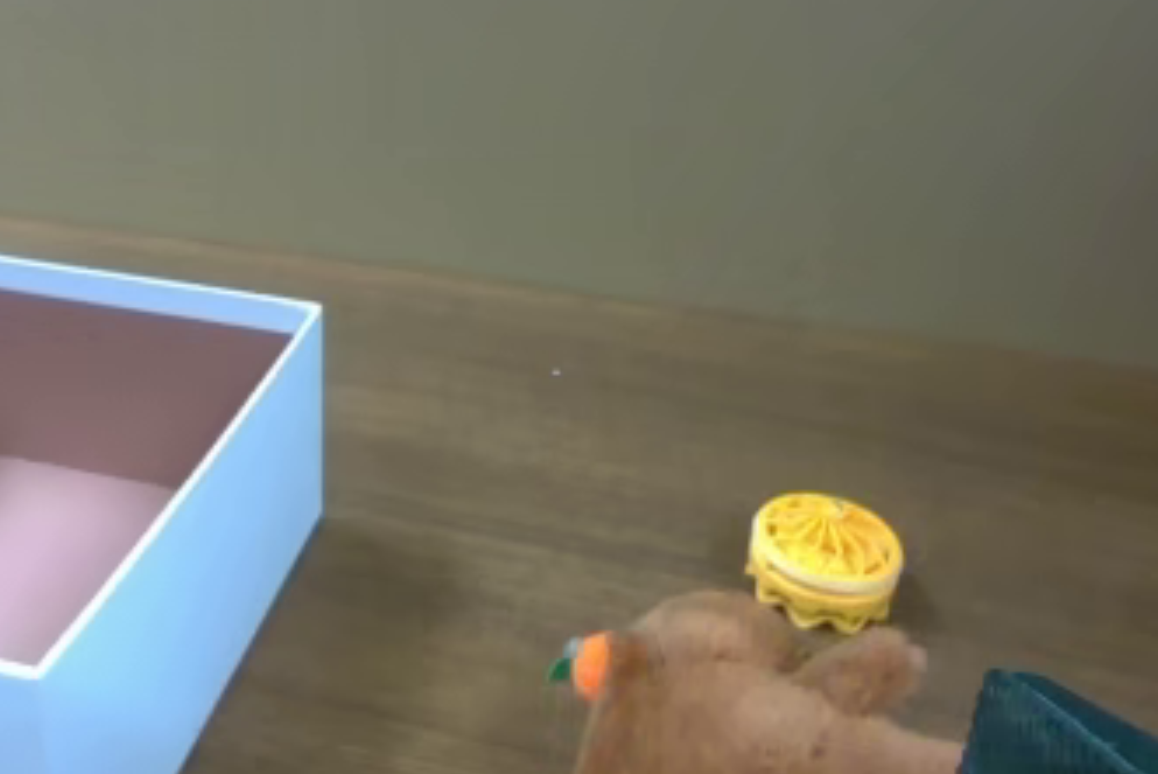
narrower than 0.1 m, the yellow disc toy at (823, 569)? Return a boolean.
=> True
